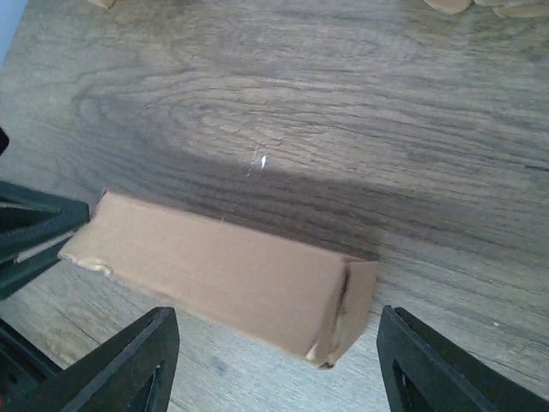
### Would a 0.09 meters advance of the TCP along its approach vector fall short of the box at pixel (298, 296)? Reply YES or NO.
NO

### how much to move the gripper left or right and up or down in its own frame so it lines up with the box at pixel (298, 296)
right 0.009 meters, down 0.028 meters

